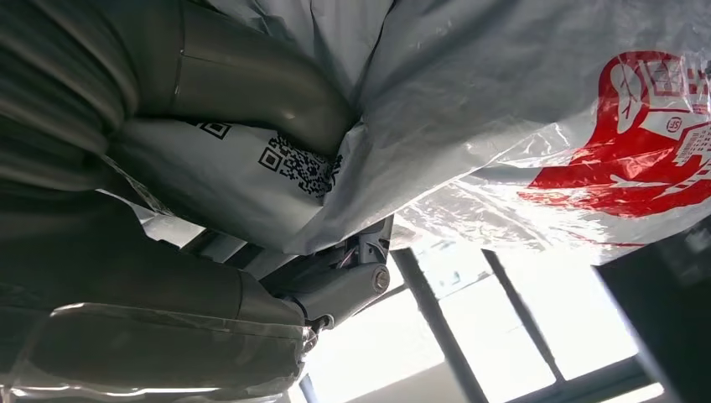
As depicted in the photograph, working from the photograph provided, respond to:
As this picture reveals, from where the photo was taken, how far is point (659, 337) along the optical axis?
30.3 centimetres

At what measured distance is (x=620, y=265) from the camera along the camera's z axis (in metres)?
0.317

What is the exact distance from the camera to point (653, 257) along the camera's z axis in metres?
0.309

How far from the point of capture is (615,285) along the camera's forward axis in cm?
31.6

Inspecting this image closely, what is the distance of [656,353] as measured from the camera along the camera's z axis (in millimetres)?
303

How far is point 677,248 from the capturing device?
0.304 metres
